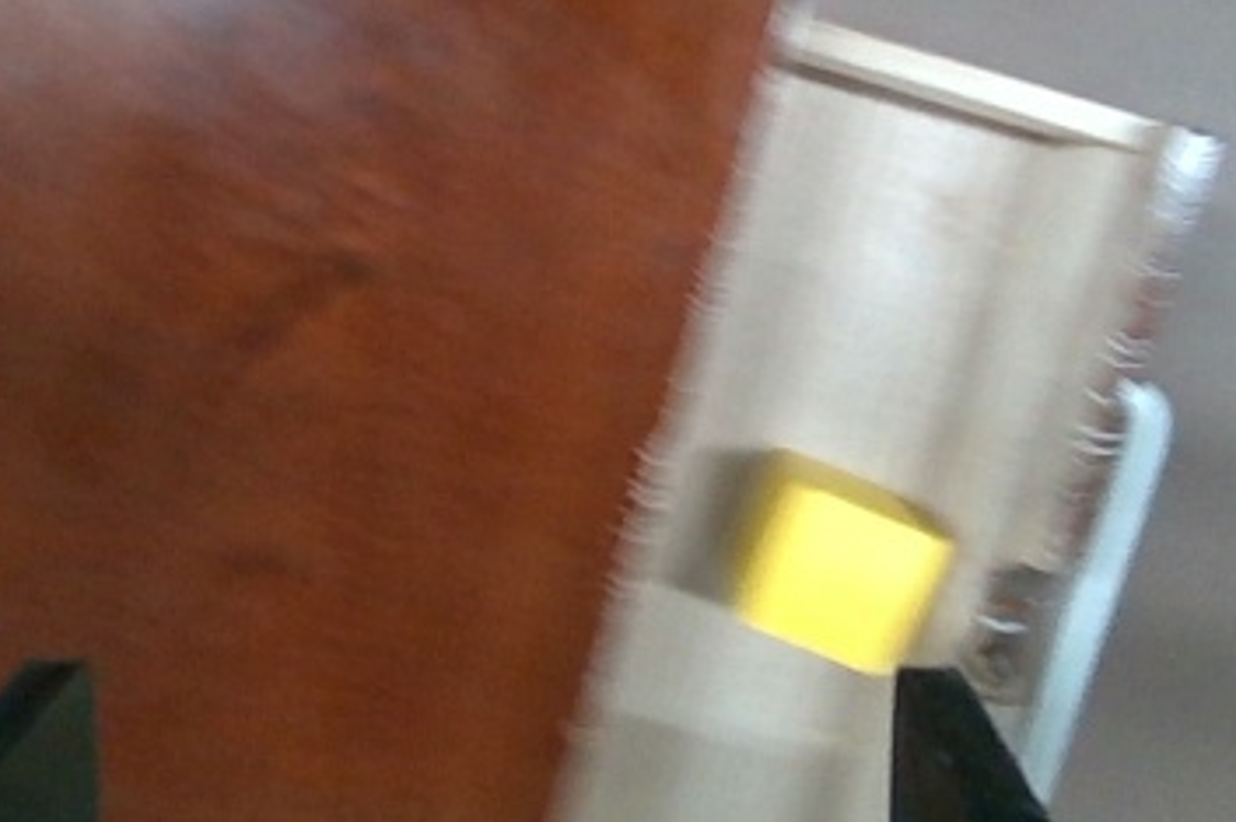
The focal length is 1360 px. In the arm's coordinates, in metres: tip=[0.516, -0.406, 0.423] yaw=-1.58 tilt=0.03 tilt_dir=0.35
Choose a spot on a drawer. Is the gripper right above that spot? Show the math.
Drawer: pixel (922, 278)
Going straight down, the gripper lands at: (550, 397)
Offset right in the picture ~ 0.124 m
Offset up in the picture ~ 0.023 m
Picture right, in the arm's axes = (cos(yaw), sin(yaw)) = (cos(-1.58), sin(-1.58)) = (-0.009, -1.000)
Picture up, in the arm's axes = (-sin(yaw), cos(yaw)) = (1.000, -0.009)
Move = offset right * picture right + offset up * picture up = 0.124 * (-0.009, -1.000) + 0.023 * (1.000, -0.009) = (0.022, -0.124) m
Goal = tip + move = (0.516, -0.406) + (0.022, -0.124) = (0.538, -0.530) m
Distance to move = sqrt(0.022**2 + (-0.124)**2) = 0.126 m
Lined up (within 0.02 m)? 0.126 >= 0.02, so no
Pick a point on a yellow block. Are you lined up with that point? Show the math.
Yellow block: pixel (814, 561)
Going straight down, the gripper lands at: (550, 397)
Offset right in the picture ~ 0.083 m
Offset up in the picture ~ -0.066 m
Picture right, in the arm's axes = (cos(yaw), sin(yaw)) = (cos(-1.58), sin(-1.58)) = (-0.009, -1.000)
Picture up, in the arm's axes = (-sin(yaw), cos(yaw)) = (1.000, -0.009)
Move = offset right * picture right + offset up * picture up = 0.083 * (-0.009, -1.000) + (-0.066) * (1.000, -0.009) = (-0.067, -0.082) m
Goal = tip + move = (0.516, -0.406) + (-0.067, -0.082) = (0.449, -0.488) m
Distance to move = sqrt((-0.067)**2 + (-0.082)**2) = 0.106 m
Lined up (within 0.02 m)? 0.106 >= 0.02, so no
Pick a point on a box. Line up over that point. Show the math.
Box: pixel (218, 424)
Going straight down, the gripper lands at: (550, 397)
Offset right in the picture ~ -0.094 m
Offset up in the picture ~ -0.006 m
Picture right, in the arm's axes = (cos(yaw), sin(yaw)) = (cos(-1.58), sin(-1.58)) = (-0.009, -1.000)
Picture up, in the arm's axes = (-sin(yaw), cos(yaw)) = (1.000, -0.009)
Move = offset right * picture right + offset up * picture up = -0.094 * (-0.009, -1.000) + (-0.006) * (1.000, -0.009) = (-0.005, 0.094) m
Goal = tip + move = (0.516, -0.406) + (-0.005, 0.094) = (0.511, -0.312) m
Distance to move = sqrt((-0.005)**2 + 0.094**2) = 0.094 m
Lined up before moving (within 0.02 m)? 0.094 >= 0.02, so no
